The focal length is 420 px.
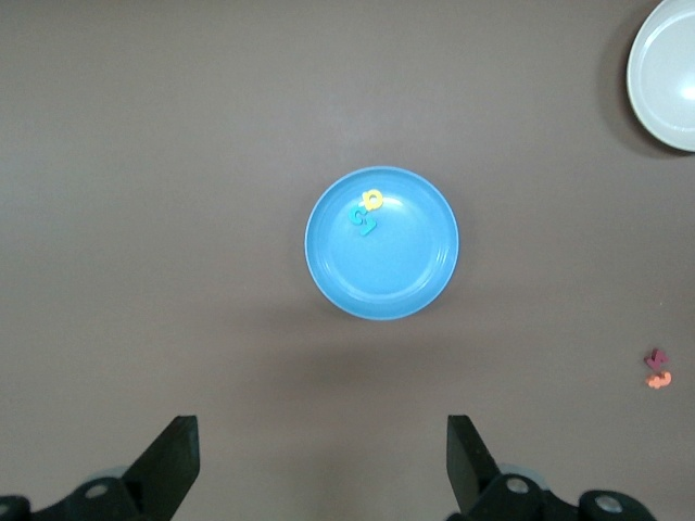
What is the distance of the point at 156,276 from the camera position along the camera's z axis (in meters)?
0.58

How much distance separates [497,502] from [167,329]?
1.872 ft

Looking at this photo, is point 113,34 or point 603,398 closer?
point 113,34

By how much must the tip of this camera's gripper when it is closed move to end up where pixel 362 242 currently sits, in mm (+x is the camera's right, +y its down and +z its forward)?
(25, -92, 395)

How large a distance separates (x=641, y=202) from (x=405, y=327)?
35.3 centimetres

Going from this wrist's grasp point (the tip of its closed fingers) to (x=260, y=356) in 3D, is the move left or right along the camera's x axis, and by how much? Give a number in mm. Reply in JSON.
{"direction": "left", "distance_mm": 117}

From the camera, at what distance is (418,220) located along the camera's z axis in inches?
21.80

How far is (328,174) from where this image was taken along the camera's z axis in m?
0.55

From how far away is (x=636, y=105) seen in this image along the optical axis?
20.70 inches

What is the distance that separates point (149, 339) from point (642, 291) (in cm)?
68.4

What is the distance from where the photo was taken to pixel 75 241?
1.880ft

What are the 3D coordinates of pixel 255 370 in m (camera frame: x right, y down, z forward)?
(-0.134, 0.149, 0.593)

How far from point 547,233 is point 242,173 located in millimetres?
414

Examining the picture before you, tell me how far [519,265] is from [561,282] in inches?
2.50

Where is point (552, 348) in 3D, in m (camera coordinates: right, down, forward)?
(0.279, 0.116, 0.581)

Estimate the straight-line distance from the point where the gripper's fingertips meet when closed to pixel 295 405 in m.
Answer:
0.46

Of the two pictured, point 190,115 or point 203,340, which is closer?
point 190,115

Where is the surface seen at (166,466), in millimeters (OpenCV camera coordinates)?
(-55, 60, 124)

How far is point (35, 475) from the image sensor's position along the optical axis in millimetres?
622

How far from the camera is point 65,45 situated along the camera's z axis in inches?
21.18

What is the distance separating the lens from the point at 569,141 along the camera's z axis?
54.3 centimetres

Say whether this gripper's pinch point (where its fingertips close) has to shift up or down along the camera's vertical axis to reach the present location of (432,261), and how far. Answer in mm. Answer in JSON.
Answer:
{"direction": "up", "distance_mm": 68}

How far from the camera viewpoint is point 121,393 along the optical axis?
0.60m

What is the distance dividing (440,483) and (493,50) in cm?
59.9
